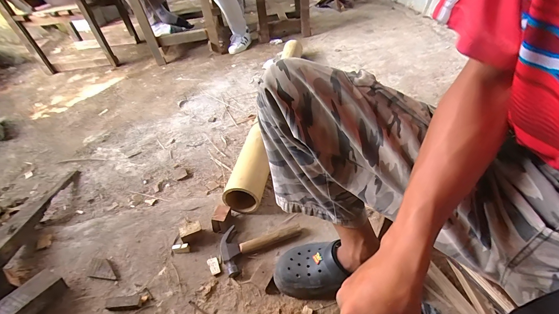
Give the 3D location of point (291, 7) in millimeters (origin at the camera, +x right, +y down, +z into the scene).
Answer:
(118, -1492, 2517)

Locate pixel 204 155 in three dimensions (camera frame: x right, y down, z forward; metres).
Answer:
(-0.307, -0.007, 1.034)

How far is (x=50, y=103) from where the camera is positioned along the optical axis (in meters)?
1.445

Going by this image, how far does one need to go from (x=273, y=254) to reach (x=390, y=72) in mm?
1207

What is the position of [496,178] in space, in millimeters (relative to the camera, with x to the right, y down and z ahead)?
(278, 27, 324)

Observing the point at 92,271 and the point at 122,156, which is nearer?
the point at 92,271

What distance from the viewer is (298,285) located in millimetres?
556

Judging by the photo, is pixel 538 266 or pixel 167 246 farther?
pixel 167 246

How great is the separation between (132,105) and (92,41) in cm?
107.4

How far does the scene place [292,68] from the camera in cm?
36.8

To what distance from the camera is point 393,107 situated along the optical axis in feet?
1.202

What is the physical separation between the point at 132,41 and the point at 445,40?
2295 mm

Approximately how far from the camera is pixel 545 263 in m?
0.279

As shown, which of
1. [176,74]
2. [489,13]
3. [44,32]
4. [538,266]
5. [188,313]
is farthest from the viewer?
[44,32]

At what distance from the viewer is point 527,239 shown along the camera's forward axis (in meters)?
0.291

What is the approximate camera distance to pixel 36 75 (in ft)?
5.591

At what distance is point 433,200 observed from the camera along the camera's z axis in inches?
10.84

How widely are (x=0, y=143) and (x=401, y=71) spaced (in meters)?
2.046

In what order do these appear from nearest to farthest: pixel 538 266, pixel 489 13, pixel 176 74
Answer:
1. pixel 489 13
2. pixel 538 266
3. pixel 176 74

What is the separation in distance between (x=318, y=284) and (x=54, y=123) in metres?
1.491

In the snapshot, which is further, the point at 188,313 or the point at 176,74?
the point at 176,74

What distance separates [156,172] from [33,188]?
46.8cm

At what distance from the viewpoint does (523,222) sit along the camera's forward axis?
29.5cm
